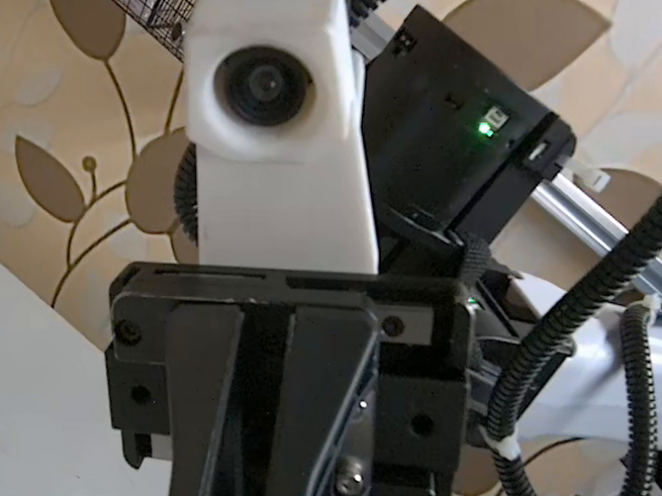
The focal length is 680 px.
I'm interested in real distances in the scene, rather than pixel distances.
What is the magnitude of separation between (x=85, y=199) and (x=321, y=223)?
62.0cm

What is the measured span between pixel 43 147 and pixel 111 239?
0.124m

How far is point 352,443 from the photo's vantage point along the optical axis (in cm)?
17.9

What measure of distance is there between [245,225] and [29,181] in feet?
2.104

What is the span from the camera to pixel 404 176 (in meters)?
0.244

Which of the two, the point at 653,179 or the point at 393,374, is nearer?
the point at 393,374

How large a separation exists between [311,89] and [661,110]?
0.605m

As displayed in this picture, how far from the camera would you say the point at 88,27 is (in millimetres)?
686

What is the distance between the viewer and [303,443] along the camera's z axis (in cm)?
14.8

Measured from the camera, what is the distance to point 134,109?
706 millimetres

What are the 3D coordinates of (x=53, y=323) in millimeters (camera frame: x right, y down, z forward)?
(-299, 76, 677)

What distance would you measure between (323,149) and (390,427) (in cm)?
8.0

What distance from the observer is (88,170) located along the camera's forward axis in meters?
0.728

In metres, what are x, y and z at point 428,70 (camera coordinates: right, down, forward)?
(0.029, -0.054, 0.239)

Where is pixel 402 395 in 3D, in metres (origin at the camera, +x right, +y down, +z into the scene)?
(0.017, 0.038, 0.191)

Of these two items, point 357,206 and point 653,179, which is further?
point 653,179

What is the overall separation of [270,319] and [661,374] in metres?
0.255

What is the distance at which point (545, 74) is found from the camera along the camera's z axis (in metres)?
0.673

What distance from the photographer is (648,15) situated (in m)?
0.657

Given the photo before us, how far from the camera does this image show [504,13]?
660 mm
